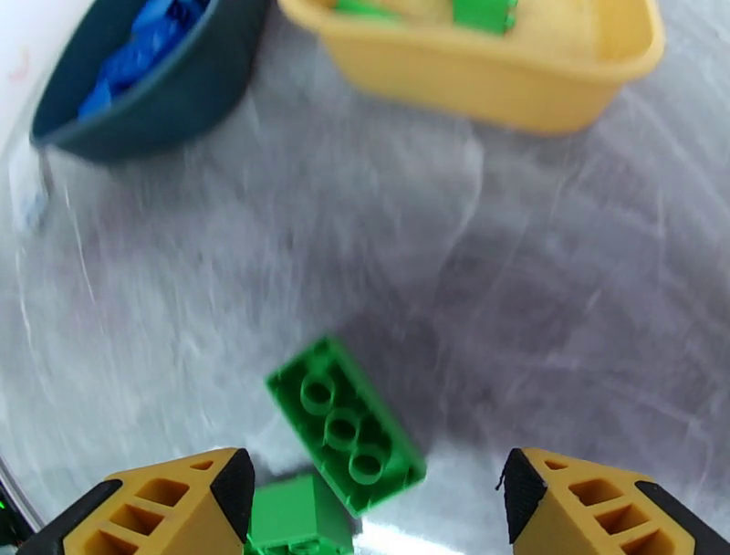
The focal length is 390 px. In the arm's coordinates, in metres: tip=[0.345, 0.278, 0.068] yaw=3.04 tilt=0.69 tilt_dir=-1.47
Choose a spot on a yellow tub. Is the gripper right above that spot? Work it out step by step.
Yellow tub: pixel (546, 78)
Going straight down, the gripper lands at: (400, 440)
Error right in the image: about 0.057 m
Error up in the image: about 0.117 m
Image right, in the arm's axes = (cos(yaw), sin(yaw)) = (cos(3.04), sin(3.04)) = (-0.995, 0.101)
Image up, in the arm's axes = (-sin(yaw), cos(yaw)) = (-0.101, -0.995)
Move = error right * image right + error up * image up = 0.057 * (-0.995, 0.101) + 0.117 * (-0.101, -0.995) = (-0.069, -0.111) m
New position = tip + move = (0.345, 0.278) + (-0.069, -0.111) = (0.276, 0.167) m
Length of the move = sqrt((-0.069)^2 + (-0.111)^2) = 0.131 m
Lined up (within 0.02 m)? 0.131 >= 0.02, so no
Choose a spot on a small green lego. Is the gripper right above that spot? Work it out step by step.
Small green lego: pixel (493, 15)
Going straight down, the gripper lands at: (400, 440)
Error right in the image: about 0.055 m
Error up in the image: about 0.191 m
Image right, in the arm's axes = (cos(yaw), sin(yaw)) = (cos(3.04), sin(3.04)) = (-0.995, 0.101)
Image up, in the arm's axes = (-sin(yaw), cos(yaw)) = (-0.101, -0.995)
Move = error right * image right + error up * image up = 0.055 * (-0.995, 0.101) + 0.191 * (-0.101, -0.995) = (-0.074, -0.184) m
New position = tip + move = (0.345, 0.278) + (-0.074, -0.184) = (0.271, 0.094) m
Length of the move = sqrt((-0.074)^2 + (-0.184)^2) = 0.198 m
Lined up (within 0.02 m)? 0.198 >= 0.02, so no
